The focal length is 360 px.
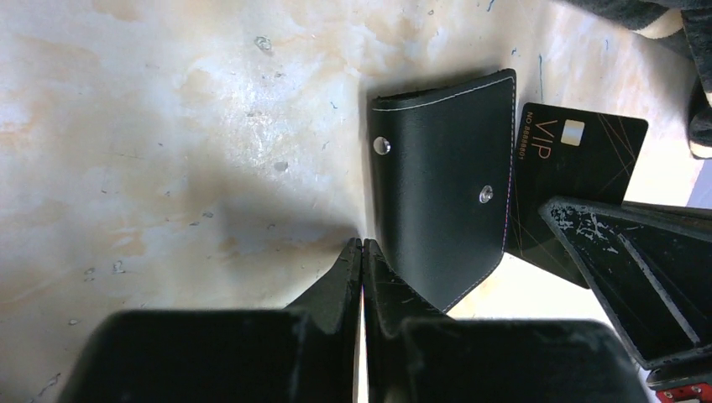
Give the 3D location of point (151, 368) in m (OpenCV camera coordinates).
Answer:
(-0.018, 0.014, 0.030)

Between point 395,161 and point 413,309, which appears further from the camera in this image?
point 395,161

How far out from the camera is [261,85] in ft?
0.36

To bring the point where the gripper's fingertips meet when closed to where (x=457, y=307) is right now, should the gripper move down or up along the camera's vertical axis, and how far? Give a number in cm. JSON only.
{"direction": "down", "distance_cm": 4.3}

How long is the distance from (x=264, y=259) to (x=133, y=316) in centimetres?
9.9

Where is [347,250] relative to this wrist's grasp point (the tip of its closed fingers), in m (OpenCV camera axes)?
(-0.005, -0.002, -0.020)

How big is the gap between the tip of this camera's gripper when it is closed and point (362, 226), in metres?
0.009

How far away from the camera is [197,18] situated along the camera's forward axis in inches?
3.79

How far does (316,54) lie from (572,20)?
0.498 ft

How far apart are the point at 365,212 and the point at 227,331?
0.12 meters

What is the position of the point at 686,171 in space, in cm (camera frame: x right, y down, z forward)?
(35.1, -3.2, 38.8)

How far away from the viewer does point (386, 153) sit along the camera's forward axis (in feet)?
0.43

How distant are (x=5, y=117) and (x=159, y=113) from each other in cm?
3.1

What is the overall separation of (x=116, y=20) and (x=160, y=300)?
81 mm

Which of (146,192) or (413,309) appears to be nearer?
(413,309)

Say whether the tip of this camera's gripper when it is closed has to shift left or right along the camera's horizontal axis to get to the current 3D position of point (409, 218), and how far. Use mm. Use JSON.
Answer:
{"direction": "right", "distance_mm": 19}

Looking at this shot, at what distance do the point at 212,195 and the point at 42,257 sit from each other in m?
0.04

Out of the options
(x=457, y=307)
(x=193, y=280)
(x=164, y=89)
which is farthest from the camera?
(x=457, y=307)

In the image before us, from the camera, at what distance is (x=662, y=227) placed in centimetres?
14.5

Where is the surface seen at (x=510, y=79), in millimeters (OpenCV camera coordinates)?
(65, -54, 158)

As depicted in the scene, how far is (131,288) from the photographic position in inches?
4.26

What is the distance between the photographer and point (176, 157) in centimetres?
10.4

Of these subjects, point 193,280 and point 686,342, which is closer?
point 193,280

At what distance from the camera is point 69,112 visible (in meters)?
0.09

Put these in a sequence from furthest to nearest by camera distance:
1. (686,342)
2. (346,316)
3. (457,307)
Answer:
(457,307) → (686,342) → (346,316)

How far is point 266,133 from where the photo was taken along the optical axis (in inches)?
4.60

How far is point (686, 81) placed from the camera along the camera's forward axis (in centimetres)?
30.6
